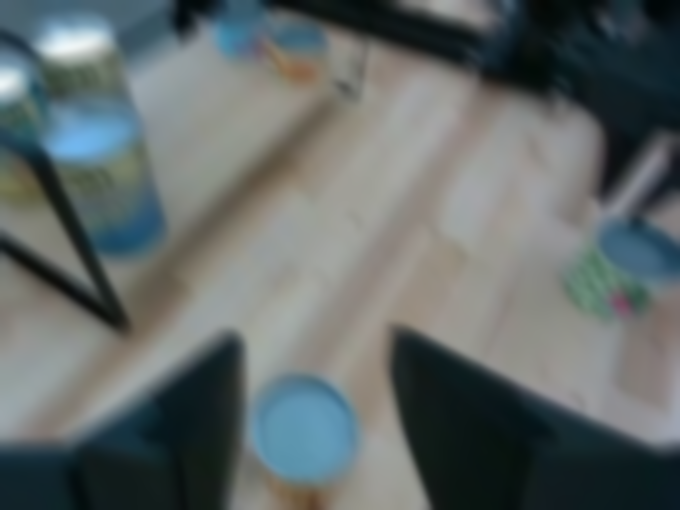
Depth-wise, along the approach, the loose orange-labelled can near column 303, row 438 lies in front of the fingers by 13.6 cm.
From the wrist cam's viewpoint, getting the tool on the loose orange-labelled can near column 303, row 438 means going down.
